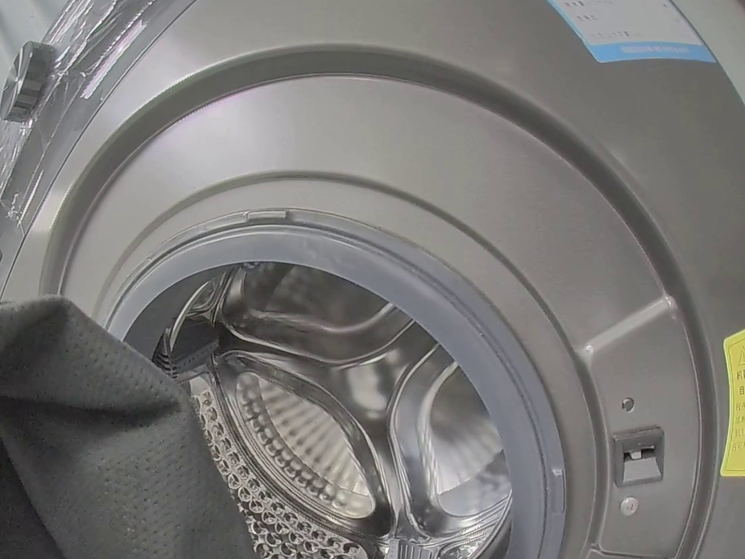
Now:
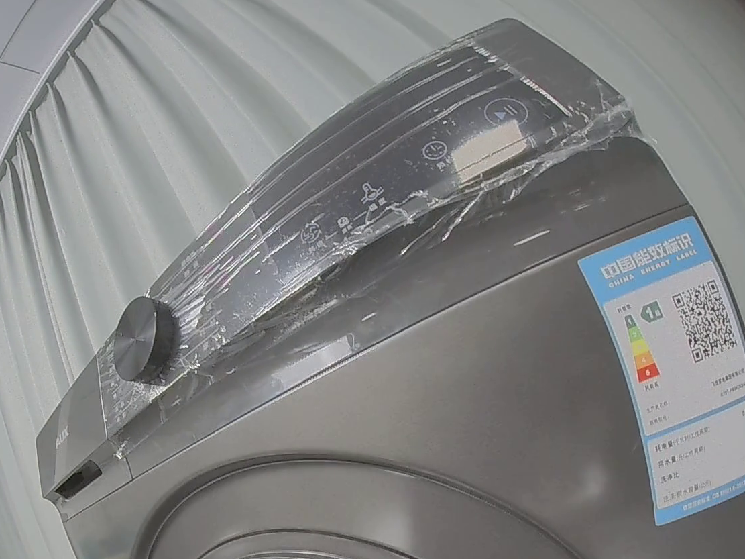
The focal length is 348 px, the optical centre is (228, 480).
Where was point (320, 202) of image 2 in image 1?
out of view
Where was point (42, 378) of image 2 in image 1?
out of view
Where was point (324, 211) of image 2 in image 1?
out of view
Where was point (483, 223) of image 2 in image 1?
out of view
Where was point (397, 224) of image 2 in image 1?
out of view
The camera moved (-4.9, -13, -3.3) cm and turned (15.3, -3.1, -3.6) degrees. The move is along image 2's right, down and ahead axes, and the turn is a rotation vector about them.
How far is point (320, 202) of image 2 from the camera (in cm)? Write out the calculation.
In image 1: out of view, so can't triangulate
Depth ≈ 13.7 cm
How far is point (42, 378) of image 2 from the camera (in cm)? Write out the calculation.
In image 1: out of view, so can't triangulate
Depth ≈ 140.0 cm
